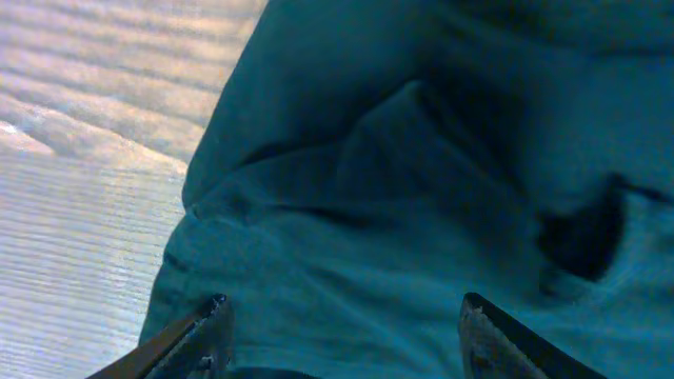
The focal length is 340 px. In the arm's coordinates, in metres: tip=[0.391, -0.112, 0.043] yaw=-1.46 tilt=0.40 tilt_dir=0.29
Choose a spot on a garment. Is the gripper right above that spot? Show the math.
Garment: at (363, 199)
Spot straight below the gripper: (345, 260)
Gap right in the picture ≈ 0.007 m
Gap up in the picture ≈ 0.026 m
Picture right, in the arm's axes = (cos(yaw), sin(yaw)) = (cos(-1.46), sin(-1.46)) = (0.111, -0.994)
Picture up, in the arm's axes = (-sin(yaw), cos(yaw)) = (0.994, 0.111)
Move = gap right · picture right + gap up · picture up = 0.007 · (0.111, -0.994) + 0.026 · (0.994, 0.111) = (0.027, -0.004) m
Goal = tip + move = (0.391, -0.112) + (0.027, -0.004) = (0.418, -0.116) m
Length of the move = √(0.027² + (-0.004)²) = 0.027 m
Lined up (within 0.02 m)? 0.027 ≥ 0.02, so no
